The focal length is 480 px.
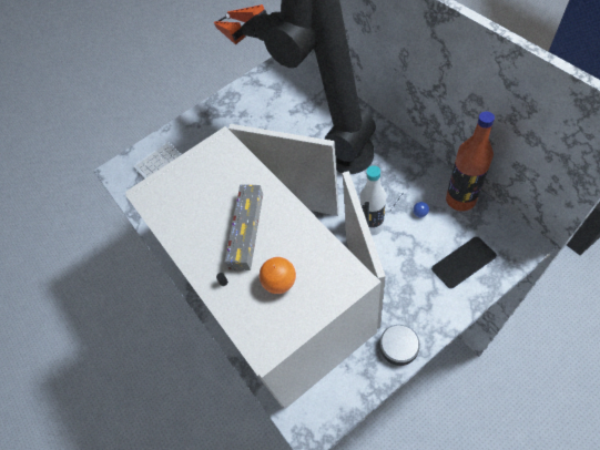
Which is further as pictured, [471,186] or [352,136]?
[352,136]

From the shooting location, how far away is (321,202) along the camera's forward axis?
1.233 meters

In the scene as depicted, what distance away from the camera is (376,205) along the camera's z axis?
111.0 cm

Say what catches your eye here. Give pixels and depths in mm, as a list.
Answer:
- phone [464,262]: 1156 mm
- box [244,227]: 903 mm
- can [399,345]: 1045 mm
- bottle [375,200]: 1100 mm

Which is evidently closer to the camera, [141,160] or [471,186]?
[471,186]

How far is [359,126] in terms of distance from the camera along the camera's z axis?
1.234 m

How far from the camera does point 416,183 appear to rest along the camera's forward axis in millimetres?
1295

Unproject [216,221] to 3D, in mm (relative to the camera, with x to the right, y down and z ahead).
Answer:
(-166, -8, 960)

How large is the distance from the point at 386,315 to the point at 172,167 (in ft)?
1.927

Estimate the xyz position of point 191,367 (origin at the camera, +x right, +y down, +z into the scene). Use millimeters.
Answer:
(-467, 613, 2051)

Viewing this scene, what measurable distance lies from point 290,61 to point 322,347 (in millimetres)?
598

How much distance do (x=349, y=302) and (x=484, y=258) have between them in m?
0.473

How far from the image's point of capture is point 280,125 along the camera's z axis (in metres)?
1.455

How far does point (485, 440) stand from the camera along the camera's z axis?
178.9cm

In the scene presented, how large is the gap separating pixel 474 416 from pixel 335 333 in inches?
48.66

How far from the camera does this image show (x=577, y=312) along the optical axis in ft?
6.543

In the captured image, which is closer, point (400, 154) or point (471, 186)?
point (471, 186)

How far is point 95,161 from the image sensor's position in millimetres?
2724
